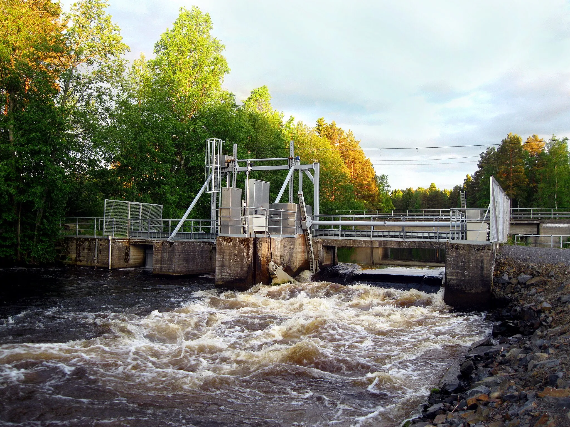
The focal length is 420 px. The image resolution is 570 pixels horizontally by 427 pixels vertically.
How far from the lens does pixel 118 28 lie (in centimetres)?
2627

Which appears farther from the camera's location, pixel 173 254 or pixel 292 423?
pixel 173 254

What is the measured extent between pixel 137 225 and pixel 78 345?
16.4 m

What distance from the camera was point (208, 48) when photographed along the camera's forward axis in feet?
108

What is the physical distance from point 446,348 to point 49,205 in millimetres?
22882

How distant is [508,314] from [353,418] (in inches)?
260

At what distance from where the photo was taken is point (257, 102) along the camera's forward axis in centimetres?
4184

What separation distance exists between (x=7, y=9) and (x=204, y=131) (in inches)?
509

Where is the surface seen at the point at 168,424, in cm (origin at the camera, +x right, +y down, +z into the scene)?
(-157, 285, 570)

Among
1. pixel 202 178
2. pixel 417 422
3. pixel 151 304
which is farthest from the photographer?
pixel 202 178

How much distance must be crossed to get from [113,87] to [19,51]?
5.25m

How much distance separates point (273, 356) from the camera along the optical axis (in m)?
8.52

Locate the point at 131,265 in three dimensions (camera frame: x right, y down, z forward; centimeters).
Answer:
(-862, 291, 2383)

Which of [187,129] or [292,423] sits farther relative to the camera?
[187,129]

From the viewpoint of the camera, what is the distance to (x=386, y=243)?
1883 cm

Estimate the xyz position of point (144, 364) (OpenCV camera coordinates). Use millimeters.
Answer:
(-2651, 2856, 8008)

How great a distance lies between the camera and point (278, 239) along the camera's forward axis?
18.2 m

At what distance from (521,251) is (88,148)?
23738 millimetres

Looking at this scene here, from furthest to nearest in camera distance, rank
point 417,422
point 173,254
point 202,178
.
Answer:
point 202,178, point 173,254, point 417,422

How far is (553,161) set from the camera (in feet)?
163

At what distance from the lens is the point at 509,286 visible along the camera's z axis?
41.8ft

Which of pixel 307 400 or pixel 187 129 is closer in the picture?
pixel 307 400

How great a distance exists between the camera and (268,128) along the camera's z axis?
36.3m
